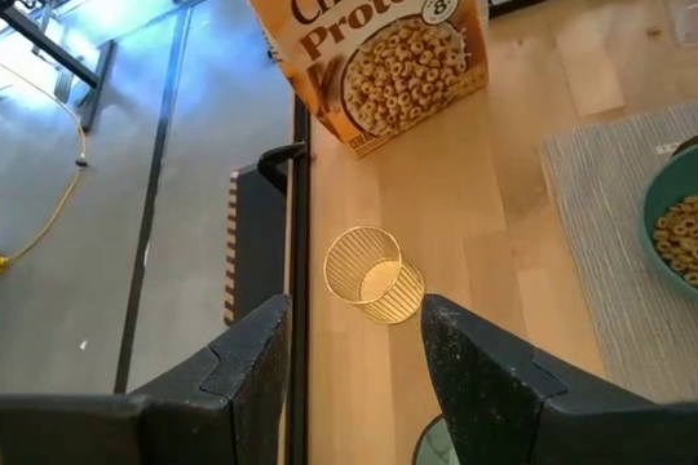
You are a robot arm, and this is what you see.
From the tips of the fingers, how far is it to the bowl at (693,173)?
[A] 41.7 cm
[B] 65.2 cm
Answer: A
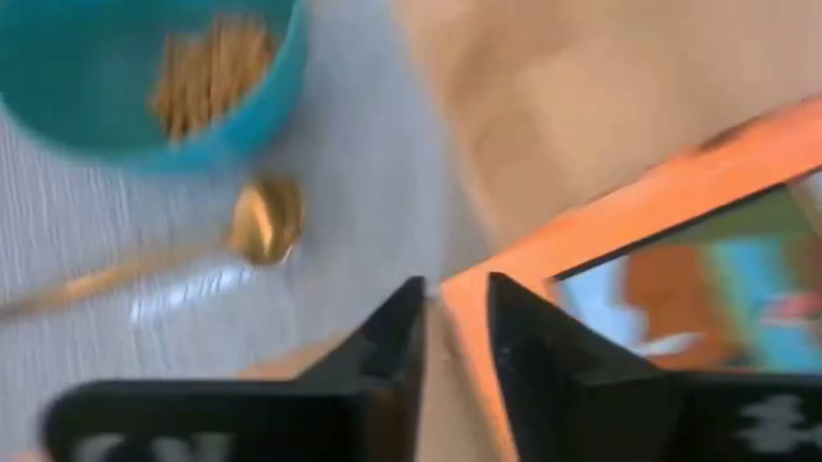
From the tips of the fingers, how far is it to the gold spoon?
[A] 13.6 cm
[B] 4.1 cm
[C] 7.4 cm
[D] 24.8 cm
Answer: A
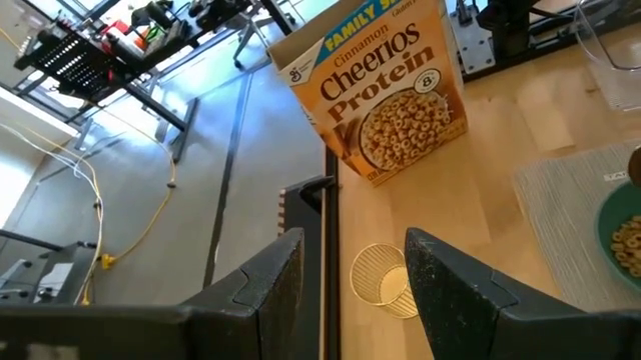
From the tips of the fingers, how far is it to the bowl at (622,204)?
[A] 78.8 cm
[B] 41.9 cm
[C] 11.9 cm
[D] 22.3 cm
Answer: B
